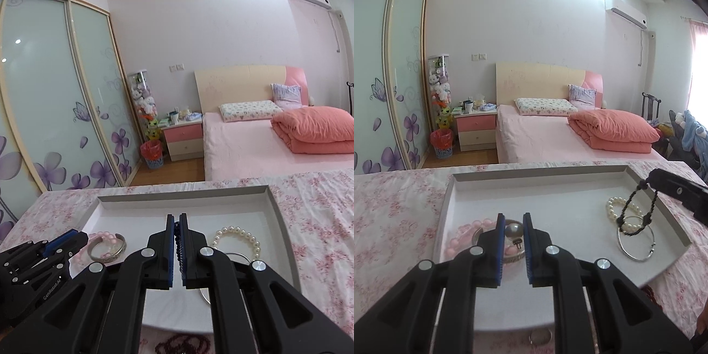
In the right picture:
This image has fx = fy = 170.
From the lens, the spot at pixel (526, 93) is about 188cm away.
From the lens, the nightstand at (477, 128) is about 171cm away.
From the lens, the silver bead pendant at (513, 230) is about 12cm away.
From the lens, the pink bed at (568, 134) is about 132cm away.
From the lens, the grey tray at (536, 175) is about 26cm away.
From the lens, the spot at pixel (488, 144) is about 186cm away.
